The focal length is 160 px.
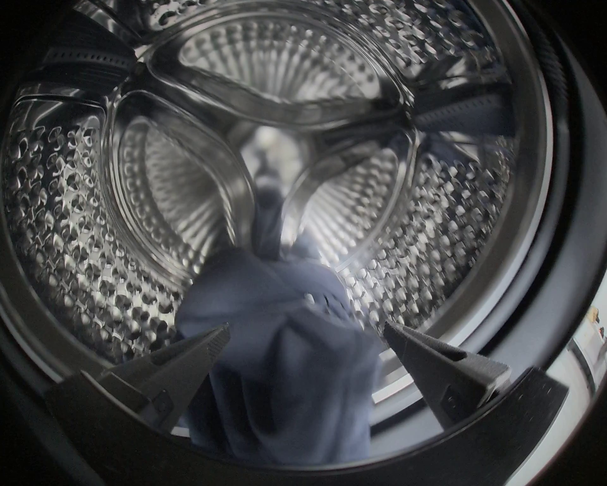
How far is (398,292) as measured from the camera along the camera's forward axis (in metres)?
0.233

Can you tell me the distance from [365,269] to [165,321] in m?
0.339

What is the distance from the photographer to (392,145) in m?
0.222

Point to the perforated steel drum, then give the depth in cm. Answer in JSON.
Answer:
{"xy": [190, 190], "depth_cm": 18.8}

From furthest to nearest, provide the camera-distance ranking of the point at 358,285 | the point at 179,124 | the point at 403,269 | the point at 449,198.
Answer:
the point at 358,285 > the point at 403,269 > the point at 449,198 > the point at 179,124

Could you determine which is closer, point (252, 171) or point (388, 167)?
point (252, 171)

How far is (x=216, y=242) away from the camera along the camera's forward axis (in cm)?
23.6

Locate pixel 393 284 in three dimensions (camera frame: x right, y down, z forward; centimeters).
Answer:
(14.9, 6.9, 24.5)

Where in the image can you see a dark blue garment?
[285, 355]

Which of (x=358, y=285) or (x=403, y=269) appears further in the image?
(x=358, y=285)

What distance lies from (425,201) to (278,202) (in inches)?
9.25

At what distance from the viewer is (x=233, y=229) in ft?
0.733

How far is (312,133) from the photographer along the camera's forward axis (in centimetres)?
18.7

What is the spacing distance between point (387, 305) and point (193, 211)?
1.055ft

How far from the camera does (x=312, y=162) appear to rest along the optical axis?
0.670 ft

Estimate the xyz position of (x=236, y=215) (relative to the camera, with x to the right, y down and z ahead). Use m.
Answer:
(-0.091, -0.037, 0.215)

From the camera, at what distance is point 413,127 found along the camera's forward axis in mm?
208

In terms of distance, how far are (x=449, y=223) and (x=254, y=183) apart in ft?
0.923

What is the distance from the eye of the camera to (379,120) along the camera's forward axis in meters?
0.197
